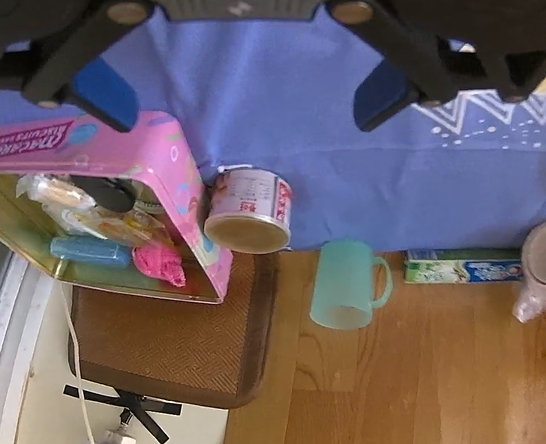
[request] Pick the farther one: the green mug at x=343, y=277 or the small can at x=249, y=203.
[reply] The green mug, by depth.
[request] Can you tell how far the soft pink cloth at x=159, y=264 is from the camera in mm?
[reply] It's roughly 479mm from the lens.
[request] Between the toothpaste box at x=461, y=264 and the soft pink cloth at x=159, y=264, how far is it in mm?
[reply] The distance is about 396mm.
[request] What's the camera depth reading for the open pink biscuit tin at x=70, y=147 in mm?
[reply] It's 276mm away.
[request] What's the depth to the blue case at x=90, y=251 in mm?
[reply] It's about 508mm away.
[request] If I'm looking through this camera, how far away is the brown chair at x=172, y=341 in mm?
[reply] Estimated at 531mm.
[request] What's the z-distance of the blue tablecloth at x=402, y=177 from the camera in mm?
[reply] Its depth is about 345mm.
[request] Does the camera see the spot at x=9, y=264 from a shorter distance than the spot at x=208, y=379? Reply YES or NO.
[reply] NO
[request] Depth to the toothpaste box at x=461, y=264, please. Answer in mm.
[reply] 456mm from the camera.
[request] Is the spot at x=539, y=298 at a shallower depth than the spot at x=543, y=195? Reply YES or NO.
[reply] NO
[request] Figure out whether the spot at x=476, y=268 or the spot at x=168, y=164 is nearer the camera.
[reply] The spot at x=168, y=164, it seems.
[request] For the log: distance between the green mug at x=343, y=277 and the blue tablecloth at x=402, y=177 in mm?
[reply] About 160mm.
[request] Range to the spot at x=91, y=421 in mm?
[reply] I'd estimate 516mm.
